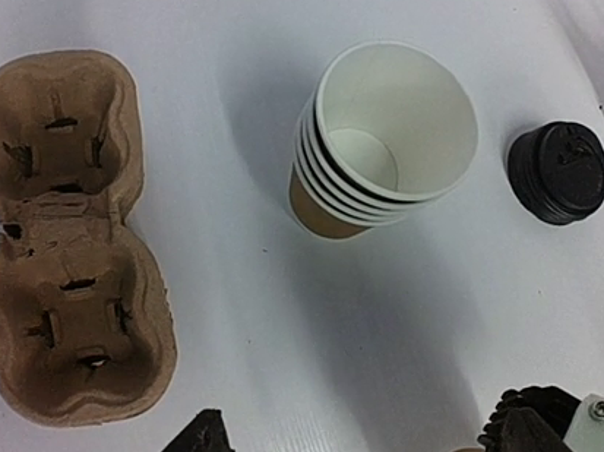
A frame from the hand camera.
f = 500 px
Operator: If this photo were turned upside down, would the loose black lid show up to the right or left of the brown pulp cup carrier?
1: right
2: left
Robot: 2: left
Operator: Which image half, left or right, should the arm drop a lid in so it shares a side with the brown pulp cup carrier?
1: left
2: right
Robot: 1: left
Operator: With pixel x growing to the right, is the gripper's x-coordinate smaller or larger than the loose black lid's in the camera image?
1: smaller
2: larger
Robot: 1: smaller
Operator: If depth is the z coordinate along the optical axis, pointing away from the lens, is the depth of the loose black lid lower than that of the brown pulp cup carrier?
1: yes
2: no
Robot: 2: no
